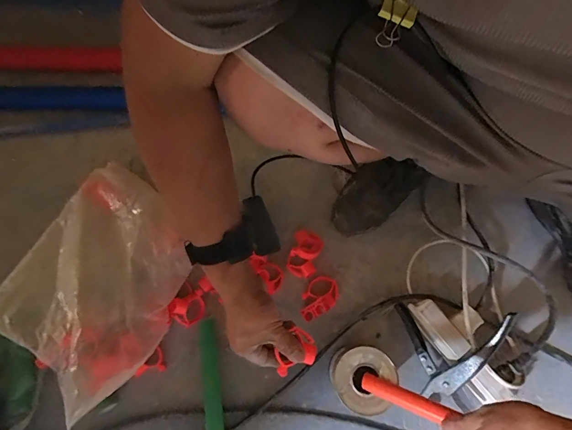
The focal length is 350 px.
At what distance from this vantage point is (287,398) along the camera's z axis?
1.737 feet

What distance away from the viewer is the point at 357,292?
1.915ft

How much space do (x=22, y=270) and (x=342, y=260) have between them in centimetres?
52.2

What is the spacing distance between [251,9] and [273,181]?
0.41 m

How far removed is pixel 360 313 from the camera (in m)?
0.57

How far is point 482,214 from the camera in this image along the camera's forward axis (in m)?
0.62

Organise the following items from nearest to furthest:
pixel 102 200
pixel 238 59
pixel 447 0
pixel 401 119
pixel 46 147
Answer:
pixel 447 0, pixel 238 59, pixel 401 119, pixel 102 200, pixel 46 147

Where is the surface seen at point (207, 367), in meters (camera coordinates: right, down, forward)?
(-0.123, 0.239, 0.551)

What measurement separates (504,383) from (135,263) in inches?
21.70

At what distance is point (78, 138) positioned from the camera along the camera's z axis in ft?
2.28

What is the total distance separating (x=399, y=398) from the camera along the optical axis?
410 millimetres

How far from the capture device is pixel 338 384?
0.44 m

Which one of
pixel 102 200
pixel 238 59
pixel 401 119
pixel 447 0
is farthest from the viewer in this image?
pixel 102 200

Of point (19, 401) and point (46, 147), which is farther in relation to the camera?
point (46, 147)

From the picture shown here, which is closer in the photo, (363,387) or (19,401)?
(363,387)

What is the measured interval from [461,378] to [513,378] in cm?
7.7

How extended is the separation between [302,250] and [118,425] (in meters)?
0.39

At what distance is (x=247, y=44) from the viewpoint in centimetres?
24.8

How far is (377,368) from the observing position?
0.45 meters

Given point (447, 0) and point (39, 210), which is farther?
point (39, 210)

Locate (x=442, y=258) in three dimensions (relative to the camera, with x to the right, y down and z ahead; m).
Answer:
(0.266, 0.074, 0.595)

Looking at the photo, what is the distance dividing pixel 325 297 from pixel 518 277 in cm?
32.7

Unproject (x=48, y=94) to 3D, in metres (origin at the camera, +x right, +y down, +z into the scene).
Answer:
(-0.508, -0.257, 0.750)
